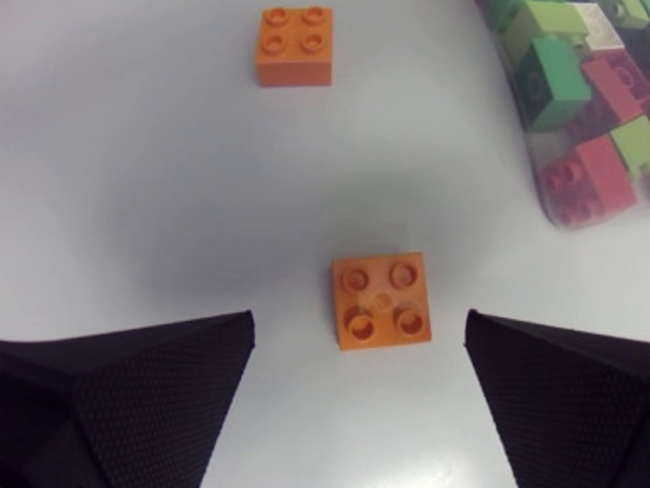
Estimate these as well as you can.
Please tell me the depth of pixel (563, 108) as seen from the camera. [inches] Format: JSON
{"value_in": 4.8}

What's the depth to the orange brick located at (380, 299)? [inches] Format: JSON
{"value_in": 4.9}

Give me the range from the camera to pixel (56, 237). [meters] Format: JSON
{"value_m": 0.149}

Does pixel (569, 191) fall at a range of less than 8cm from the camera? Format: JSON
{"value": false}

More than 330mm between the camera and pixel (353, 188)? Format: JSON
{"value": false}

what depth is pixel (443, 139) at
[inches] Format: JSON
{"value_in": 6.1}

